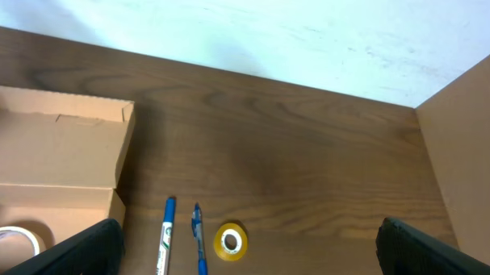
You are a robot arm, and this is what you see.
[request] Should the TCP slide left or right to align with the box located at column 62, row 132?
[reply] Left
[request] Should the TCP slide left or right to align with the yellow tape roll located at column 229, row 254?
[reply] Left
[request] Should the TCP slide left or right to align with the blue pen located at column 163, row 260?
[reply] Left
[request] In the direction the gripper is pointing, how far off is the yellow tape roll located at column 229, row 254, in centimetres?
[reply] Around 23cm
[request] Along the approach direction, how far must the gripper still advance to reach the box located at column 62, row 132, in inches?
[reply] Around 11in
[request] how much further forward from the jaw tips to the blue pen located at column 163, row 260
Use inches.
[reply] Around 8in
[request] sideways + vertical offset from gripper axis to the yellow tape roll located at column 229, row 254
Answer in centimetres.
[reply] Left: 3cm, down: 26cm
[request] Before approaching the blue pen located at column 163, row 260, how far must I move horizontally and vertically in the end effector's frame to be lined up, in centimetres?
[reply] Left: 13cm, down: 25cm
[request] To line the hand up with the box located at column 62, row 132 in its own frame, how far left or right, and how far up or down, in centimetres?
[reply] Left: 28cm, down: 7cm
